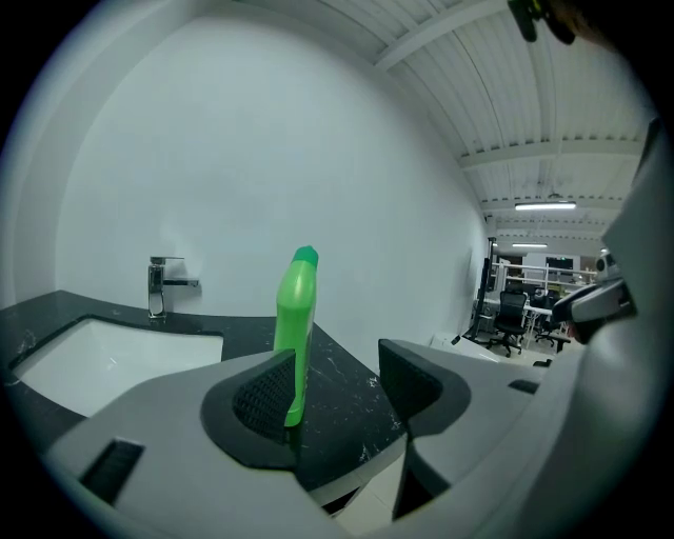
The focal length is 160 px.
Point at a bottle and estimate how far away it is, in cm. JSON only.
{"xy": [295, 315], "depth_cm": 14.8}
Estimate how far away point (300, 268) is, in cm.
16.7
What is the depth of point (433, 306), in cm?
129.9
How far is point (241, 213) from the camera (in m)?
0.447
